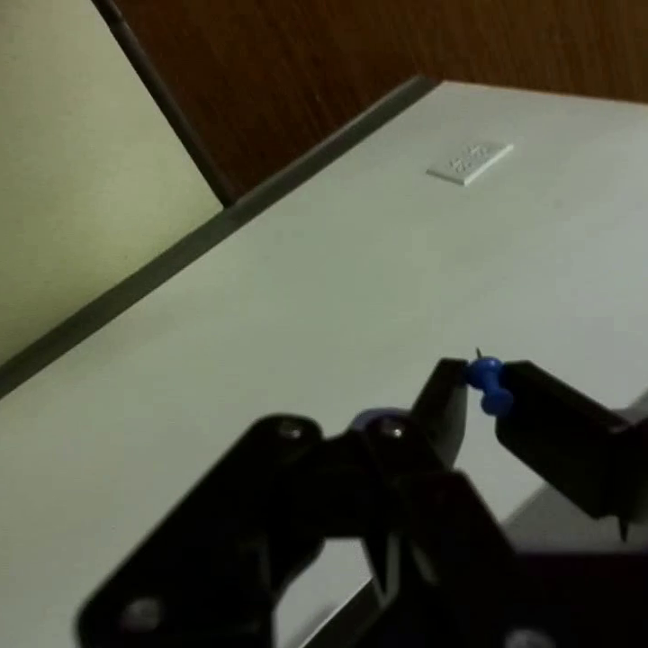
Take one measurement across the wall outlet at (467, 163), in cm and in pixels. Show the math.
Actual size ~ 12.8 cm
Endpoints: (442, 178), (504, 144)
Size in the image = sqrt((504 - 442)**2 + (178 - 144)**2) = 71 px
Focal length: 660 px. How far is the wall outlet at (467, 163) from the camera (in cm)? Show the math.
Distance from the camera = focal length * actual size / size in the image = 660 * 12.8 / 71 = 119.0 cm
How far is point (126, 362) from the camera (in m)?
1.150
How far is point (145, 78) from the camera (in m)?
1.340
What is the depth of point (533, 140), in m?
1.158
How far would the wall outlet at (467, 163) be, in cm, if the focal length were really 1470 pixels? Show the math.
Distance from the camera = focal length * actual size / size in the image = 1470 * 12.8 / 71 = 265.0 cm
